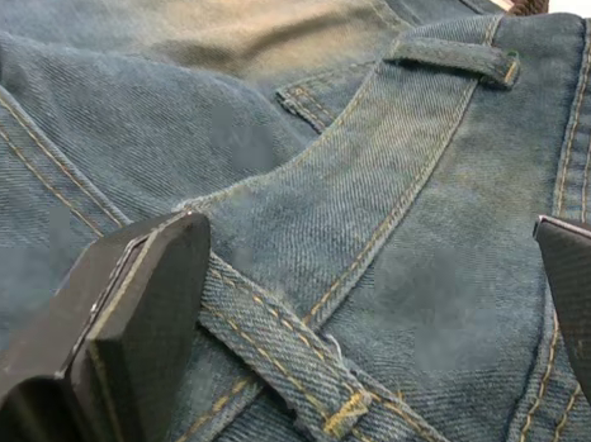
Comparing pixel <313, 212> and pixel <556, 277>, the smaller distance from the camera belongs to pixel <556, 277>.
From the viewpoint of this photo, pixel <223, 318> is 99 mm away.
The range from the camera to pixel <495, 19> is 211 mm.
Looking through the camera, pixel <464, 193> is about 162 mm away.
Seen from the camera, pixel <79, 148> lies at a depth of 148 mm.
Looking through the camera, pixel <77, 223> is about 134 mm away.
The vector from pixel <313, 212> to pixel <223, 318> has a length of 53 mm.
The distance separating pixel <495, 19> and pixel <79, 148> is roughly 175 mm.
